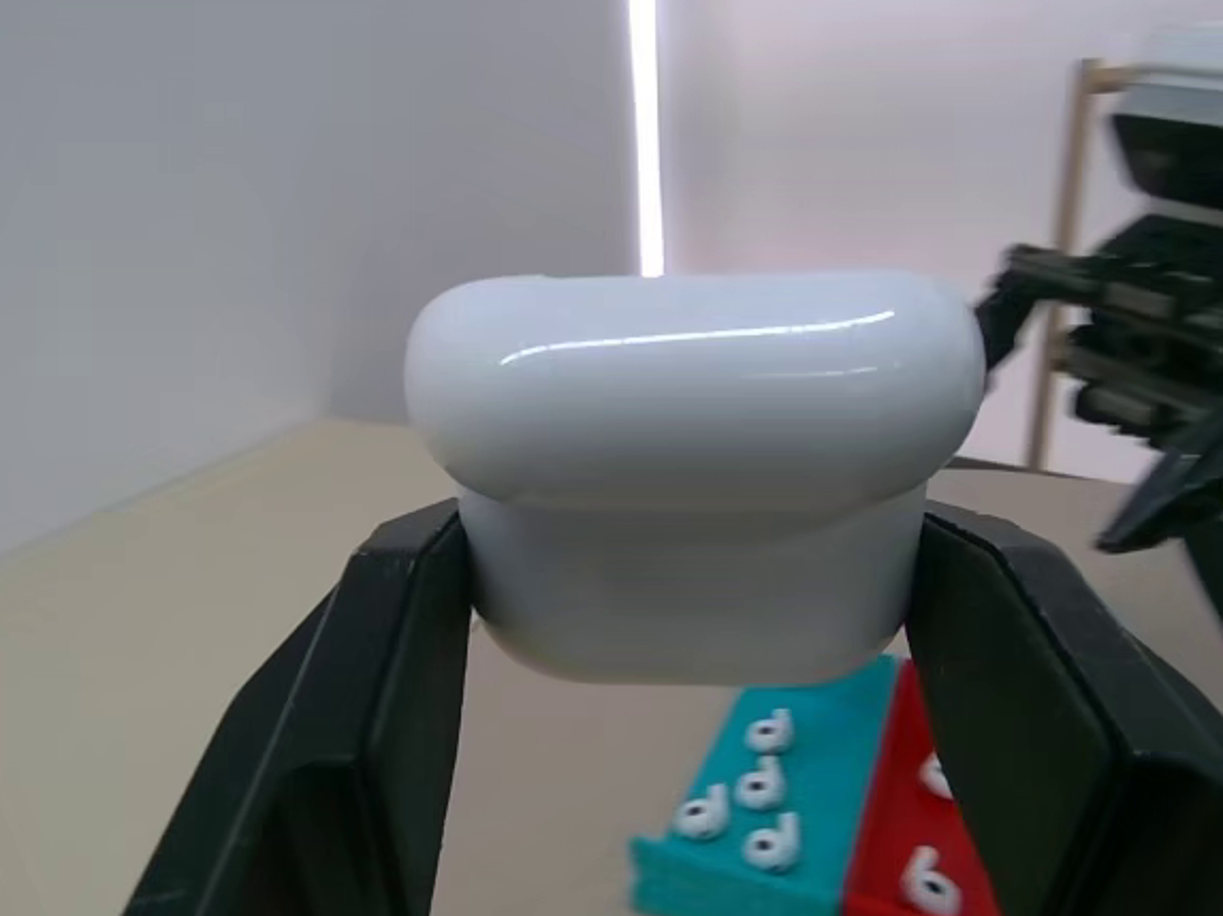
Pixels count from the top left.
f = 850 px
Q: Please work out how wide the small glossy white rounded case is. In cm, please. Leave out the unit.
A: 4.3
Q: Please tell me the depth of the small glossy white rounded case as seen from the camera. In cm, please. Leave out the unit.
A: 7.5
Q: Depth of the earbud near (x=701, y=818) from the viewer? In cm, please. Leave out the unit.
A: 31.7
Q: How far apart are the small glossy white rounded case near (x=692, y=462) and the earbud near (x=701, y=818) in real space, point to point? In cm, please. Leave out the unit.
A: 27.5
